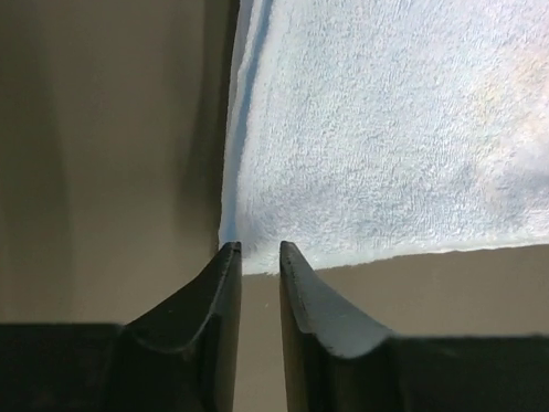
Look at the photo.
<question>What's the depth of point column 185, row 166 in this frame?
[A] 171 mm [B] 94 mm</question>
<answer>A</answer>
<question>need distance point column 450, row 151 to point column 165, row 275
[A] 455 mm [B] 152 mm [C] 263 mm</question>
<answer>B</answer>
<question>Which is the closer of the two, point column 139, row 136 or point column 260, row 391?
[A] point column 260, row 391 [B] point column 139, row 136</question>
<answer>B</answer>
<question>For this image, is the camera closer to point column 450, row 151 or not, when compared with point column 161, row 266?
[A] Yes [B] No</question>
<answer>B</answer>
<question>How far is point column 165, row 275 from me, looking through this camera?
[A] 65 mm [B] 187 mm [C] 92 mm [D] 131 mm</question>
<answer>B</answer>
